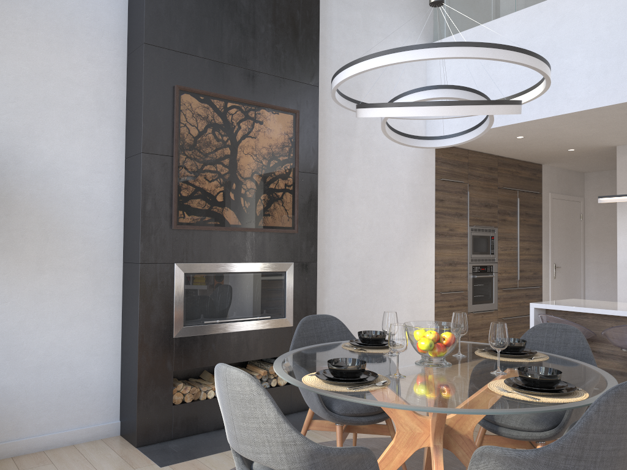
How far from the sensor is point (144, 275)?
3596 mm

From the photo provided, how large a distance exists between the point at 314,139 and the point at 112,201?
1.67m

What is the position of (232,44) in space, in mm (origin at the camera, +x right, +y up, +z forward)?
(-603, 1414, 4037)

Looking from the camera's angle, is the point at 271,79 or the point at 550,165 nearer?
the point at 271,79

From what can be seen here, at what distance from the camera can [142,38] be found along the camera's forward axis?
143 inches

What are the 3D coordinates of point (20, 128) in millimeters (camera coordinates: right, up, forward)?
(-1856, 677, 3440)

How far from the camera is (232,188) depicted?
4.00 m

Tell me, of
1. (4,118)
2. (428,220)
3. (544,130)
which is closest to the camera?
(4,118)

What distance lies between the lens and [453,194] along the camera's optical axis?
20.2ft

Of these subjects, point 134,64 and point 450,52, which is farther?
point 134,64

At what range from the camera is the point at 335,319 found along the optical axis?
11.5ft

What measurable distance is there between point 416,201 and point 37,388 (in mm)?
3907

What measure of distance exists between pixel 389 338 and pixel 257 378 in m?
2.11

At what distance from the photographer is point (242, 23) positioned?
4094 millimetres

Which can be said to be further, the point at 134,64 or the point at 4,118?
the point at 134,64

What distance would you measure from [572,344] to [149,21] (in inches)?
131

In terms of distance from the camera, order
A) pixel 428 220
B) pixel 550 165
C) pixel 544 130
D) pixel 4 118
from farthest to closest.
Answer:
pixel 550 165
pixel 428 220
pixel 544 130
pixel 4 118

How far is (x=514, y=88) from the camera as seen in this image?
507 cm

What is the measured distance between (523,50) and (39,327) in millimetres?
3206

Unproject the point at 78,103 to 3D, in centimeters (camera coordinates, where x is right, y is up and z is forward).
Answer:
(-158, 89, 366)

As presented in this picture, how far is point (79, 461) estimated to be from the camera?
3.31 meters

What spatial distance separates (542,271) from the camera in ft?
24.0

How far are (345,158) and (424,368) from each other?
2998 millimetres
